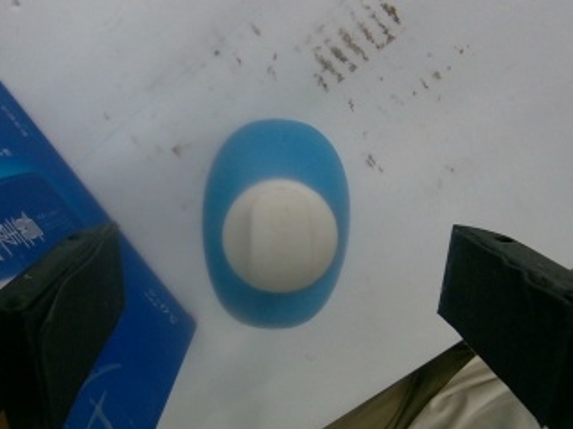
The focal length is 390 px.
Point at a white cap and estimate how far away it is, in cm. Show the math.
Position in the image: (281, 236)
Endpoints: (223, 235), (336, 235)
Apparent size = 336 - 223 = 113 px
Real size ≈ 3.2 cm
Distance from the camera = focal length · real size / apparent size = 390 · 3.2 / 113 = 11.0 cm
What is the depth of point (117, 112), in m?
0.290
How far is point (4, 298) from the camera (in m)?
0.064
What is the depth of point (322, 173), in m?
0.293
